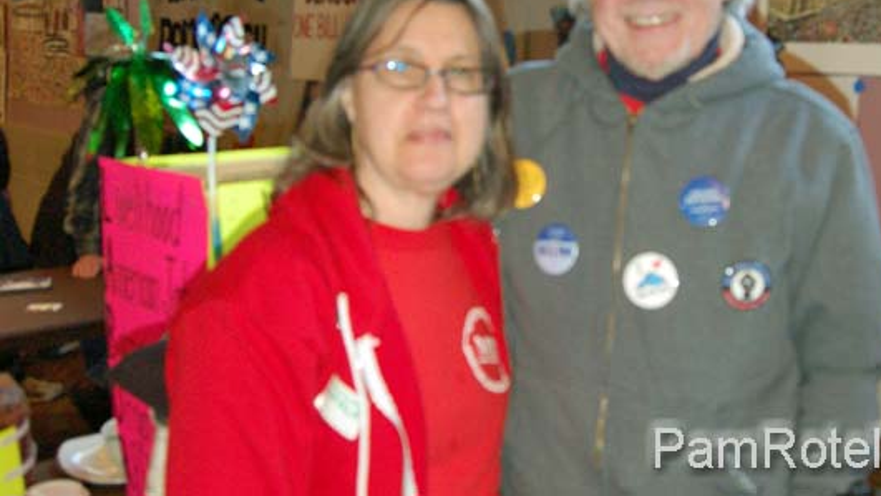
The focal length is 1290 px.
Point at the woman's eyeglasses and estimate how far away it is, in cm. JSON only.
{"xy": [423, 75], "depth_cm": 128.4}
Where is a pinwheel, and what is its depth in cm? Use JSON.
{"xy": [223, 92], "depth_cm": 152.1}
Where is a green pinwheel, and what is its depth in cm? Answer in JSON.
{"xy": [133, 92], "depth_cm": 178.7}
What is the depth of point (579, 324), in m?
1.36
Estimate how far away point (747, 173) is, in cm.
132.5
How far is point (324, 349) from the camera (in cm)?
119.8
